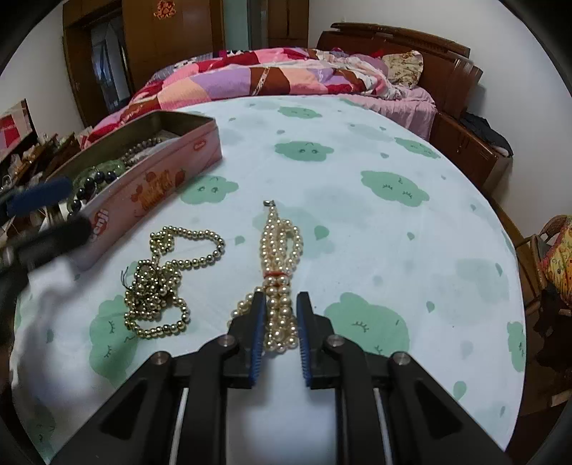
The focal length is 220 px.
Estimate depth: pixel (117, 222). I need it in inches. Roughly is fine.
It's 6 inches away.
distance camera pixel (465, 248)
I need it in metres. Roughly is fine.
About 0.14 metres from the camera.
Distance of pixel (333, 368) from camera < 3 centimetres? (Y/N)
N
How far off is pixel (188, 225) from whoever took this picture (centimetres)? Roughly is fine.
16 centimetres or so.
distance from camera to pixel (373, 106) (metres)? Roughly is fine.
Maybe 0.88 metres.
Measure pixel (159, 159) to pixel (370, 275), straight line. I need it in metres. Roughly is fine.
Best guess: 0.19 metres.
